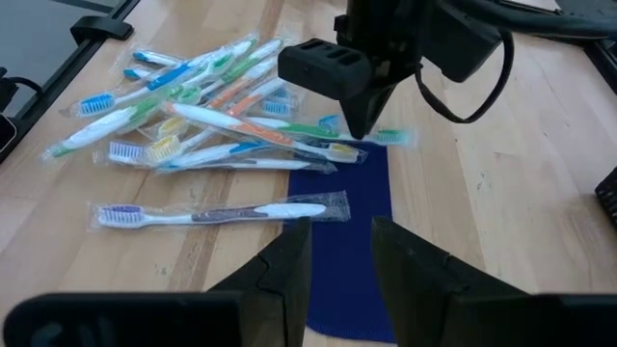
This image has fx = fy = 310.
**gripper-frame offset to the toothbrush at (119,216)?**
15.6 centimeters to the left, then 5.7 centimeters down, then 11.4 centimeters forward

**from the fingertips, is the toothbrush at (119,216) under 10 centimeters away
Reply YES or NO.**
NO

